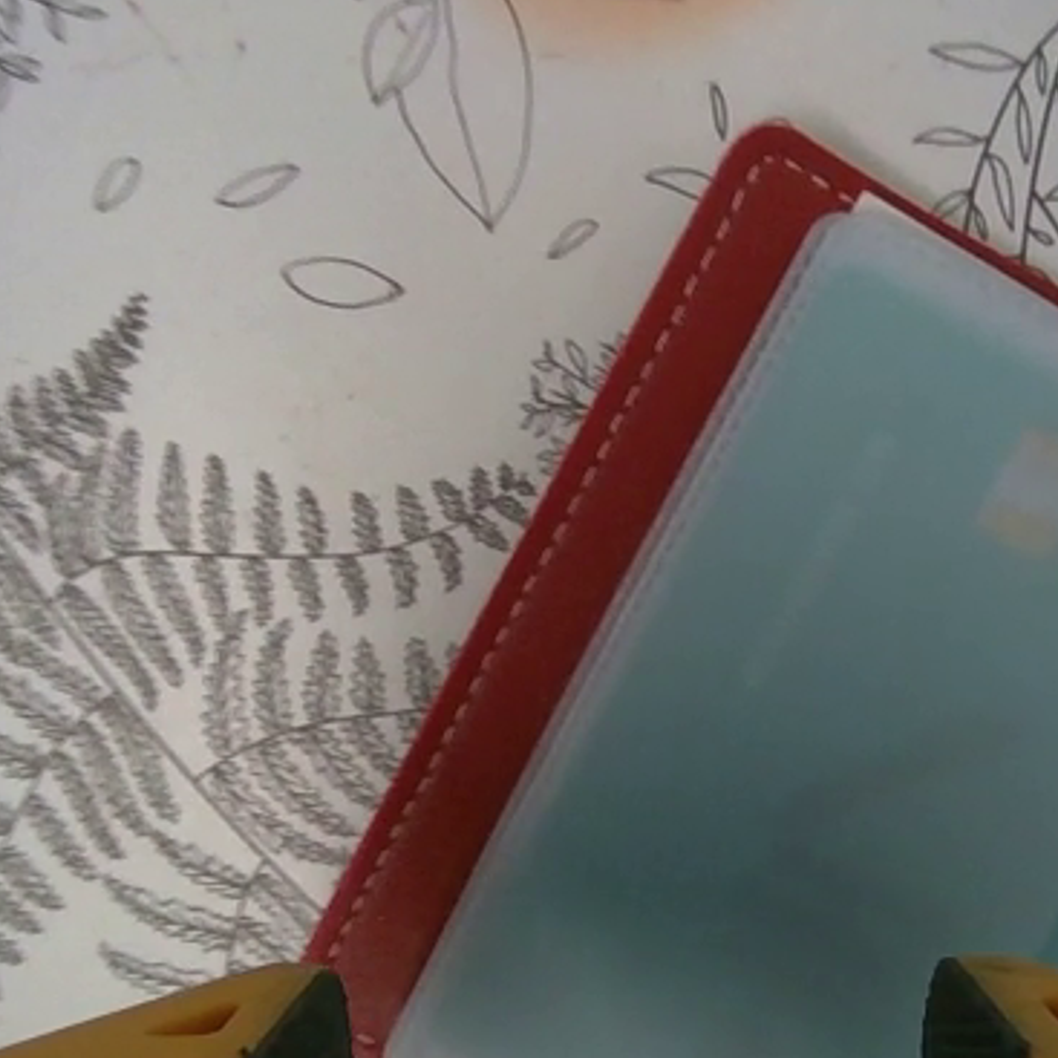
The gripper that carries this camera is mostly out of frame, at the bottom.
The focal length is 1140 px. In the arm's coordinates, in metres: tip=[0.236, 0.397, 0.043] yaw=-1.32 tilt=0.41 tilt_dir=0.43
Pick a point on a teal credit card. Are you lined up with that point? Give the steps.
Teal credit card: pixel (918, 696)
Where the gripper would land: (655, 928)
Error right in the picture: about 0.027 m
Error up in the picture: about 0.023 m
Picture right, in the arm's axes = (cos(yaw), sin(yaw)) = (cos(-1.32), sin(-1.32)) = (0.248, -0.969)
Picture up, in the arm's axes = (-sin(yaw), cos(yaw)) = (0.969, 0.248)
Move = error right * picture right + error up * picture up = 0.027 * (0.248, -0.969) + 0.023 * (0.969, 0.248) = (0.029, -0.020) m
Target = tip + move = (0.236, 0.397) + (0.029, -0.020) = (0.265, 0.377) m
Length of the move = sqrt(0.029^2 + (-0.020)^2) = 0.035 m
Lined up (within 0.02 m)? 0.035 >= 0.02, so no
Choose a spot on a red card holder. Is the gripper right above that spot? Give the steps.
Red card holder: pixel (575, 563)
Where the gripper would land: (655, 928)
Error right in the picture: about -0.008 m
Error up in the picture: about 0.036 m
Picture right, in the arm's axes = (cos(yaw), sin(yaw)) = (cos(-1.32), sin(-1.32)) = (0.248, -0.969)
Picture up, in the arm's axes = (-sin(yaw), cos(yaw)) = (0.969, 0.248)
Move = error right * picture right + error up * picture up = -0.008 * (0.248, -0.969) + 0.036 * (0.969, 0.248) = (0.033, 0.017) m
Target = tip + move = (0.236, 0.397) + (0.033, 0.017) = (0.269, 0.414) m
Length of the move = sqrt(0.033^2 + 0.017^2) = 0.037 m
Lined up (within 0.02 m)? 0.037 >= 0.02, so no
